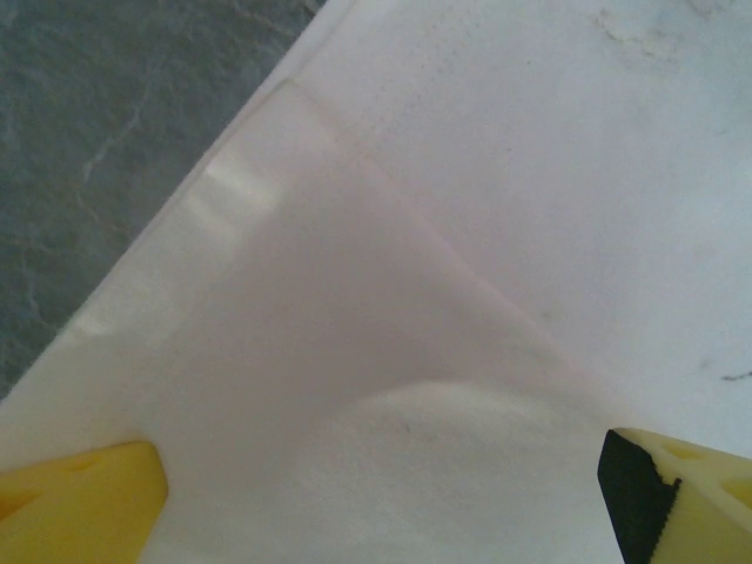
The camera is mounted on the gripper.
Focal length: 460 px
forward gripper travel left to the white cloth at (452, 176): 2.9 cm
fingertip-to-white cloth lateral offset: 1.6 cm to the right
